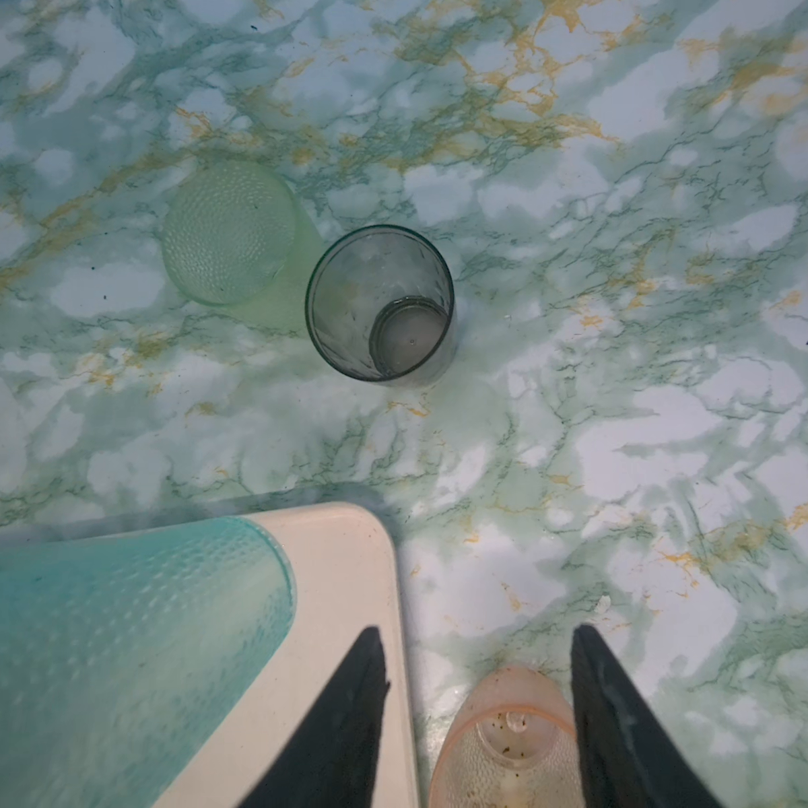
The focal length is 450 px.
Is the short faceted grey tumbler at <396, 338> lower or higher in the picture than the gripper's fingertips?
The short faceted grey tumbler at <396, 338> is higher in the picture.
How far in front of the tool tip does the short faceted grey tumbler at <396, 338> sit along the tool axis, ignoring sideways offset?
It's 21.5 centimeters.
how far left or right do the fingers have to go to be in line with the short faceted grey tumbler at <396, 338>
Approximately 4.6 centimeters left.
